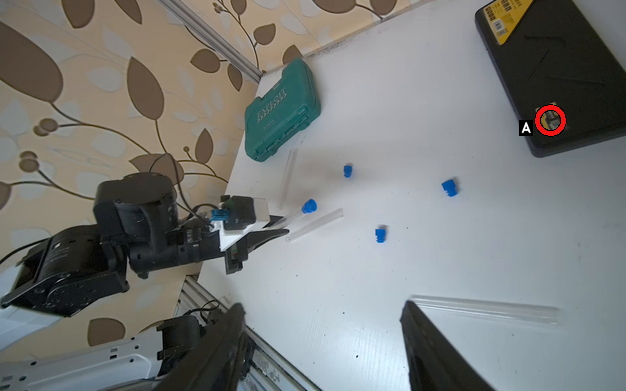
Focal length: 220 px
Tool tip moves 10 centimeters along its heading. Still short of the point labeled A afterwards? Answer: Yes
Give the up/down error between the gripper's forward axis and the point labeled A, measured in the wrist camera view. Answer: On the wrist cam picture, the point labeled A is away from where the fingers aim, vertically, by 4.2 centimeters up.
